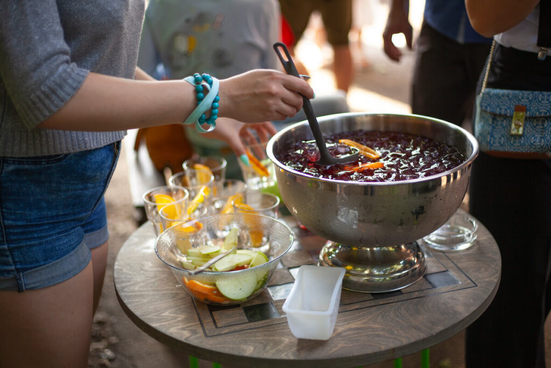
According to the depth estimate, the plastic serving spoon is 4.5 feet from the camera.
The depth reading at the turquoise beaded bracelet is 4.1 feet.
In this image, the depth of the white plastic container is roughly 4.2 feet.
